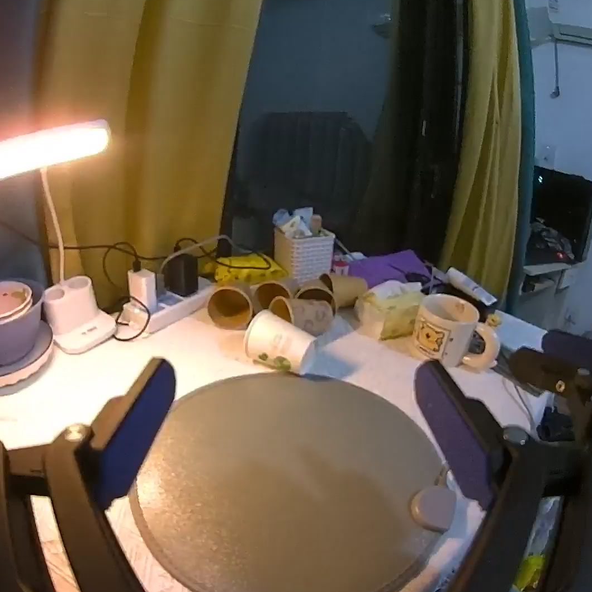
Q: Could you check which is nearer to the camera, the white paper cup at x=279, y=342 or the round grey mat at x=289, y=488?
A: The round grey mat, I think.
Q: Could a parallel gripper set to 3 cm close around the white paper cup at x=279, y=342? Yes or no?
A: no
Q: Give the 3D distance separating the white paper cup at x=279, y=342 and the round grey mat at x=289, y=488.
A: My estimate is 191 mm.
